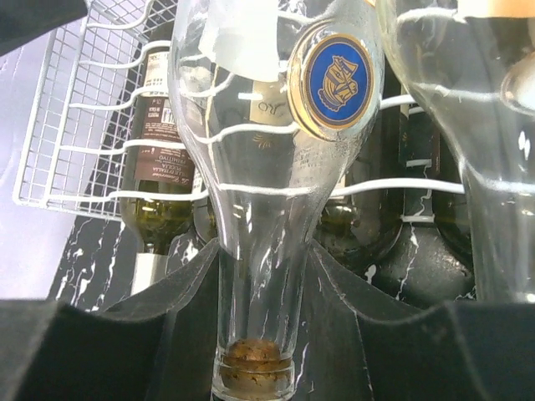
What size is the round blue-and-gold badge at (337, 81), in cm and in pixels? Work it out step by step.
True size: about 3.2 cm
Endpoints: (330, 127), (346, 35)
Apparent size = sqrt((346 - 330)^2 + (127 - 35)^2) = 93 px
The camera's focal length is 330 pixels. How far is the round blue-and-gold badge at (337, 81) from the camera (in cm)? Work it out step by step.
Depth = focal length * true size / apparent size = 330 * 3.2 / 93 = 11.4 cm
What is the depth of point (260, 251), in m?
0.117
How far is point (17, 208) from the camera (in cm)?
45.7
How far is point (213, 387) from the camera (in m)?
0.115
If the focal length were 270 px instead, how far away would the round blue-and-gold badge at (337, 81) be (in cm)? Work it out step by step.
Depth = focal length * true size / apparent size = 270 * 3.2 / 93 = 9.3 cm
